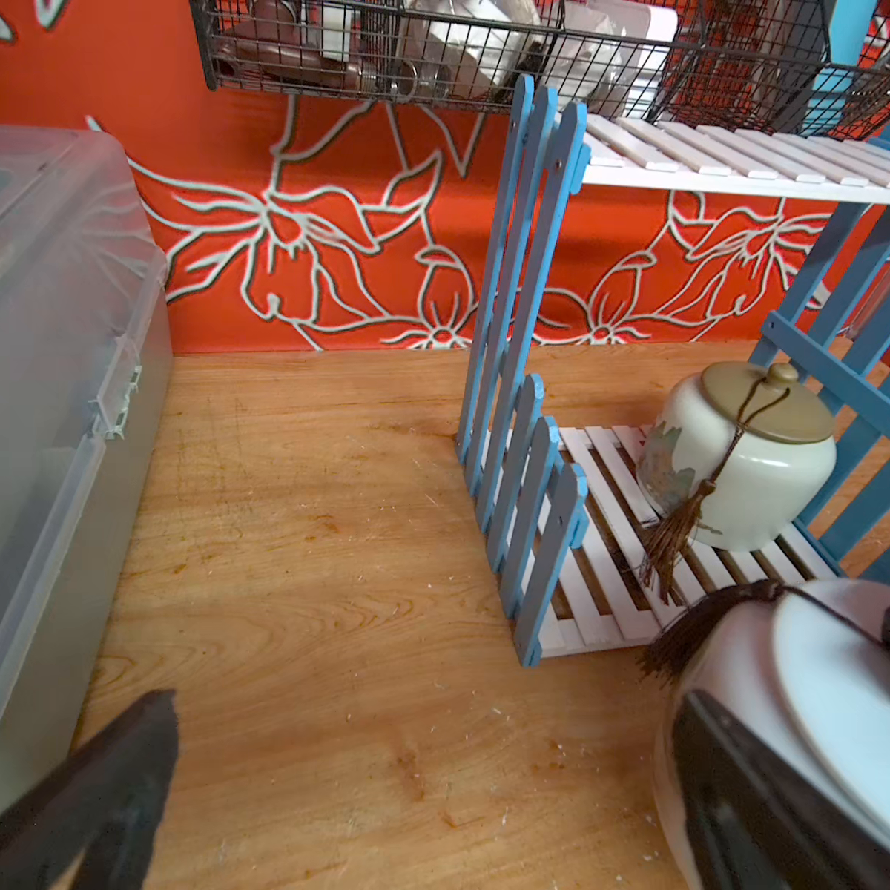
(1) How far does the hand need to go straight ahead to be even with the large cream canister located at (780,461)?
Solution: 25.2 centimeters
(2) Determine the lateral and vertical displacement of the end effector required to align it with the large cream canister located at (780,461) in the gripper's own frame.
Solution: 26.2 centimeters to the right, 9.5 centimeters down
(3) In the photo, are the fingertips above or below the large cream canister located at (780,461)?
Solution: below
